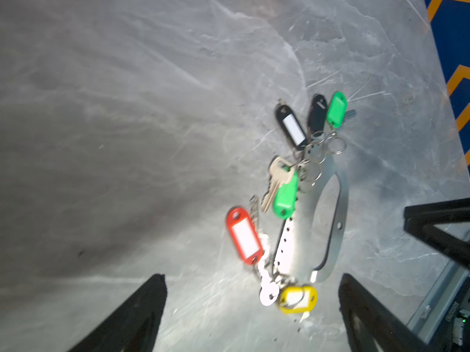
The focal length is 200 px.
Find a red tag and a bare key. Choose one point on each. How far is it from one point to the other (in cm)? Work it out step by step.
Red tag: at (239, 222), depth ≈ 17.2 cm
Bare key: at (282, 176), depth ≈ 19.7 cm
Offset across the image ≈ 5.5 cm
Depth offset = 19.7 − 17.2 = 2.5 cm
Total distance = √(offset across the image² + depth offset²) = √(5.5² + 2.5²) = 6.0 cm
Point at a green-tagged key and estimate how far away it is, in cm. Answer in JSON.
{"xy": [339, 104], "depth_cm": 24.1}
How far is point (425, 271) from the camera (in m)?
0.308
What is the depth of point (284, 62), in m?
0.213
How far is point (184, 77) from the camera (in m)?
0.164
